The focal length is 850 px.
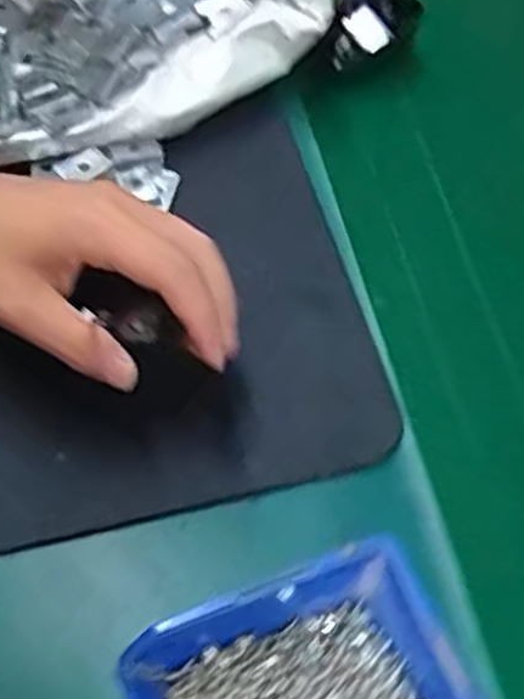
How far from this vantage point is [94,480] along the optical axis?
40.1cm

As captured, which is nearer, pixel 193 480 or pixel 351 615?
pixel 351 615

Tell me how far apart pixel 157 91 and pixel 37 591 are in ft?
0.949

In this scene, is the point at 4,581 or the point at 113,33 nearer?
the point at 4,581

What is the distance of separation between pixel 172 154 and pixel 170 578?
241 mm

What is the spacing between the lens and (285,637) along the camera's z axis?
35.1 cm

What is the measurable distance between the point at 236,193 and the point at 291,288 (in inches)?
2.58

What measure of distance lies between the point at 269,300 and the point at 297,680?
0.665ft

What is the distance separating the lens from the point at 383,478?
1.350 ft

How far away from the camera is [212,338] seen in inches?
14.19

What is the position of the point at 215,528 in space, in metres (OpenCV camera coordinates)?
(-0.022, 0.085, 0.395)

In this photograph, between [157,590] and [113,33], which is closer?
[157,590]

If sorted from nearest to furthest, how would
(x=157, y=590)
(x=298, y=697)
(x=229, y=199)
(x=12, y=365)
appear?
(x=298, y=697) → (x=157, y=590) → (x=12, y=365) → (x=229, y=199)

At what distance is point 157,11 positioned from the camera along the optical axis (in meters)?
0.527

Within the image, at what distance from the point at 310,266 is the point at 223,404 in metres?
0.102

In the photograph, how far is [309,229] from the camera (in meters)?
0.486

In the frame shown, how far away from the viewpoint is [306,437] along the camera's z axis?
421 millimetres

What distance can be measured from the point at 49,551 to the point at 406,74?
1.240 ft

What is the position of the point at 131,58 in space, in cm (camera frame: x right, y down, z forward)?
(-7.7, -16.8, 51.3)

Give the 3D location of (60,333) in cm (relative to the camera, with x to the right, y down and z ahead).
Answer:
(-8.6, -0.7, 35.7)

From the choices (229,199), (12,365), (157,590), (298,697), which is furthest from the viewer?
(229,199)

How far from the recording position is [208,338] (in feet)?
1.180

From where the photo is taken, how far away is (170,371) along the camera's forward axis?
41.8cm
